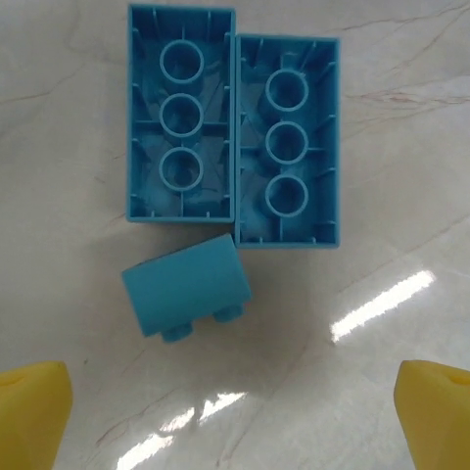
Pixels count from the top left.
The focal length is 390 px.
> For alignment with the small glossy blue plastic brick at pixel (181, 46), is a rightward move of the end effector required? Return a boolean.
false
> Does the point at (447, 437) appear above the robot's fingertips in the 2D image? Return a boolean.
false
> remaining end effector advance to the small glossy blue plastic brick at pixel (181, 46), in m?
0.058 m
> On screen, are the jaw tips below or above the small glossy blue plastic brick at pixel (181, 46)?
below
